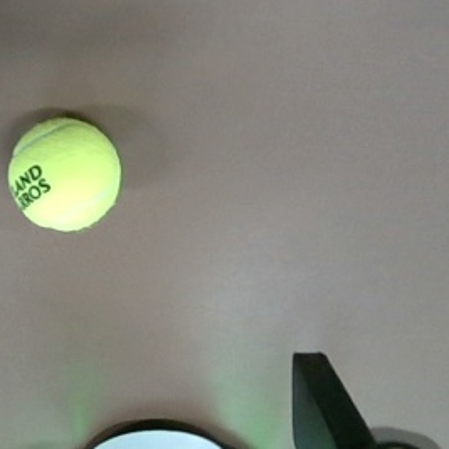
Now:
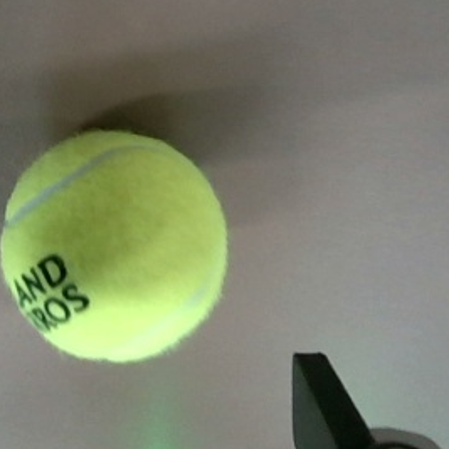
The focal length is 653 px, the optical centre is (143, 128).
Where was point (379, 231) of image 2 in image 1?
[210, 201]
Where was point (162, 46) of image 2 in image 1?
[96, 83]
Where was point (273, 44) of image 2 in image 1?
[149, 87]
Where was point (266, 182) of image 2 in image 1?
[147, 163]
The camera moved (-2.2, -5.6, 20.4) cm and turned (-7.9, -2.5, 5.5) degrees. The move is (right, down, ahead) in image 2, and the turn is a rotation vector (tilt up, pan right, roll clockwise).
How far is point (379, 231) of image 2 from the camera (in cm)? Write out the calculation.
In image 1: (210, 201)
Lens distortion: small
With the camera's turn undone = (210, 201) rotated by (7.9, 2.5, -5.5) degrees = (241, 103)
Parallax in x = 241 - 379 = -138 px
Pixels from centre = 241 - 143 = 98 px
Depth = (focal length × move right - pixels from centre × move ahead) / parallax = (653 × (-2.2) - 98 × 20.4) / (-138) = (-1436.6 - 1999.2) / (-138) = -3435.8 / (-138) = 24.9 cm
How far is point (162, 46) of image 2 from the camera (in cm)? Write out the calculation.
In image 1: (96, 83)
Lens distortion: small
With the camera's turn undone = (96, 83) rotated by (7.9, 2.5, -5.5) degrees = (115, -5)
Parallax in y = -5 - 46 = -51 px
Pixels from centre = -5 - 128 = -133 px
Depth = (focal length × move down - pixels from centre × move ahead) / parallax = (653 × (-5.6) - (-133) × 20.4) / (-51) = (-3656.8 - (-2713.2)) / (-51) = -943.6 / (-51) = 18.5 cm
